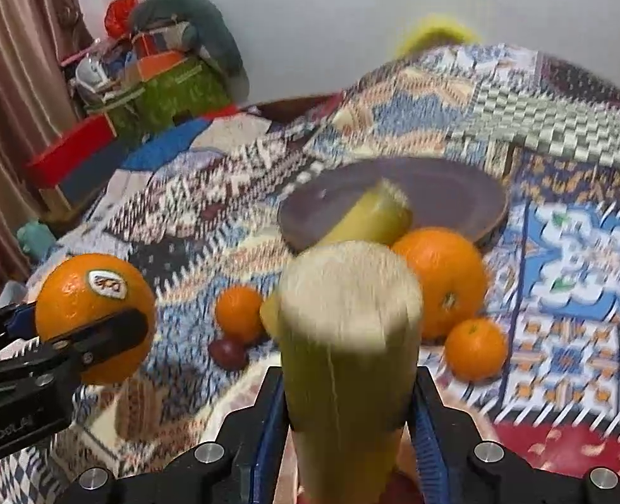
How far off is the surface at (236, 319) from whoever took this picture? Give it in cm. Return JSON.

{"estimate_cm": 24.0}

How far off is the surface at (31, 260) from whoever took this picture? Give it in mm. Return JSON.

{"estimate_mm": 1492}

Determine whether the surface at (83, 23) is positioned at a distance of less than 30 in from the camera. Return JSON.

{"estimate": false}

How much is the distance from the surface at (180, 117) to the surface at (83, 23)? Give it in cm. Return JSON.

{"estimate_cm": 115.9}

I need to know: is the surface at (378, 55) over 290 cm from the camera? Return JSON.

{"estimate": false}

